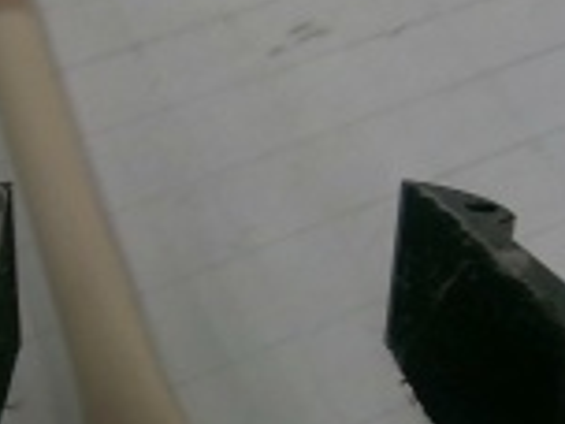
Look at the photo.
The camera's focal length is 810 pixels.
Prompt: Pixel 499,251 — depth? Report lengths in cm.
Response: 8.8 cm

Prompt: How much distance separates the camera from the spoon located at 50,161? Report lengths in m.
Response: 0.167 m

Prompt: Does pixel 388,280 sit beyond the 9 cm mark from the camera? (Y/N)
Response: Y

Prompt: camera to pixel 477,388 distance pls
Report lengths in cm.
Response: 8.9 cm

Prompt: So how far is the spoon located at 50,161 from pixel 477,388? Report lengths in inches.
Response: 4.3 in

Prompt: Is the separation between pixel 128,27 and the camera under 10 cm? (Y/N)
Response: N

